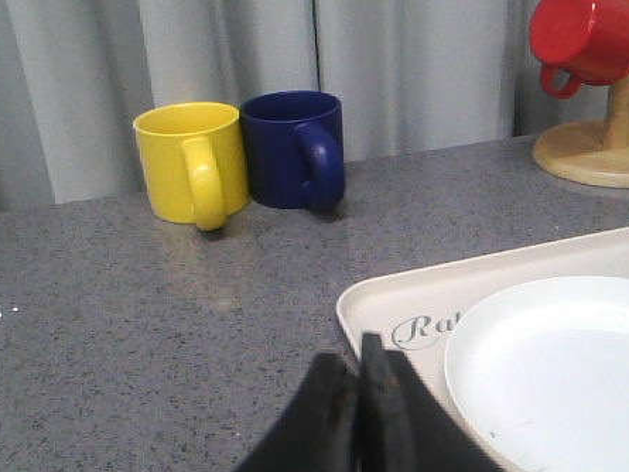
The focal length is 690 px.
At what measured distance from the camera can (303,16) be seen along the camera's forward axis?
0.62m

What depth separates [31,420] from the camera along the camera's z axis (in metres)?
0.39

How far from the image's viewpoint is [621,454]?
327 mm

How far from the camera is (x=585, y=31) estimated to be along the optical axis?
1.717 feet

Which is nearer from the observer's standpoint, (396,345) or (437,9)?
(396,345)

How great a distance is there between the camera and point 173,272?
526 mm

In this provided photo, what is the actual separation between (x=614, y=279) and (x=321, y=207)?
0.24m

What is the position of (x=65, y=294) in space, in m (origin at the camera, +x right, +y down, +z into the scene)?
(-0.178, 0.042, 0.511)

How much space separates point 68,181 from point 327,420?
0.60 meters

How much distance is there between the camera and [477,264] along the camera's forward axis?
0.48 m

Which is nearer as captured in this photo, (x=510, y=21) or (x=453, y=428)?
(x=453, y=428)

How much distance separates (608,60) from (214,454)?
16.66 inches

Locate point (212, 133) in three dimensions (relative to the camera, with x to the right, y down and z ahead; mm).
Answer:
(-81, -82, 562)

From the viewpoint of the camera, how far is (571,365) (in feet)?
1.27

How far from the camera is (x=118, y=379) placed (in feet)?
1.37

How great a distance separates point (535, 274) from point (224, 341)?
0.712 ft

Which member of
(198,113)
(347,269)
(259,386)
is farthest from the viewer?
(198,113)

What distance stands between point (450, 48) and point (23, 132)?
0.40 metres

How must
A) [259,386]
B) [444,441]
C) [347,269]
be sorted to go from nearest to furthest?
[444,441]
[259,386]
[347,269]

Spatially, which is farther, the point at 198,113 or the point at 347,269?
the point at 198,113

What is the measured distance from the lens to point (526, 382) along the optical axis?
378 millimetres

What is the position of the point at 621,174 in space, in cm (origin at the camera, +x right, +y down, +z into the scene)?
(26.6, -5.3, 58.9)

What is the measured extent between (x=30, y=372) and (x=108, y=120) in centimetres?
28.1
